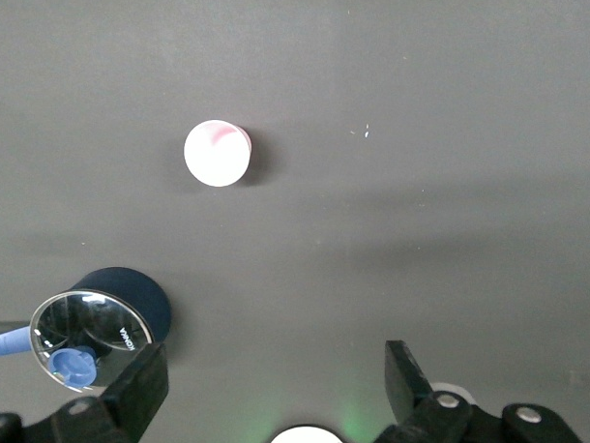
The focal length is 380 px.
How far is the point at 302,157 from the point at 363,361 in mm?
346

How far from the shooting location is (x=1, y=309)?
0.607 m

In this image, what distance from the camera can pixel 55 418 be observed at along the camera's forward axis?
10.2 centimetres

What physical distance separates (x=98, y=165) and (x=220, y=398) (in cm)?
42.8

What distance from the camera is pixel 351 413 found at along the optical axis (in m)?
0.642

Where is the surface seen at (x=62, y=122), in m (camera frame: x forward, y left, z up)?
(0.511, 0.316, 0.135)

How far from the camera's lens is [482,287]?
55.9cm

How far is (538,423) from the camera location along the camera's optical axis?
0.092 metres

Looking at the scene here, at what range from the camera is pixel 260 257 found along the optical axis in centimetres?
56.0

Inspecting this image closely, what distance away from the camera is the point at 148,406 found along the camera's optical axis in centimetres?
13.4

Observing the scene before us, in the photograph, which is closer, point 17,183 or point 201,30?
point 201,30

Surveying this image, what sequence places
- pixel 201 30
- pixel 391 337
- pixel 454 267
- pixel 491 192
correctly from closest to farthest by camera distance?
pixel 201 30 < pixel 491 192 < pixel 454 267 < pixel 391 337

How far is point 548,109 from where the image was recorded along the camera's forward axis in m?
0.477

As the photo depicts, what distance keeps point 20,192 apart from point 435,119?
59.1cm

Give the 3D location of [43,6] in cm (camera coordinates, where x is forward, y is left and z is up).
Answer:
(46.8, 31.1, 26.6)

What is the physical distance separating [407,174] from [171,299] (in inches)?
15.82

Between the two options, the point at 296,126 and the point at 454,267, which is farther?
the point at 454,267

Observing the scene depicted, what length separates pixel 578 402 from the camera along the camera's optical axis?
614 millimetres

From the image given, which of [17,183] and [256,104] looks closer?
[256,104]

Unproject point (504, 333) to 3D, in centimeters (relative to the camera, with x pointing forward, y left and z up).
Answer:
(58.1, -33.1, -17.7)

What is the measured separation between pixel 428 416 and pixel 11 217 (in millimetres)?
649

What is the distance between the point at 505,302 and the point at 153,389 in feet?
1.876

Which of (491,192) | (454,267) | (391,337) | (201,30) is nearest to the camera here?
(201,30)
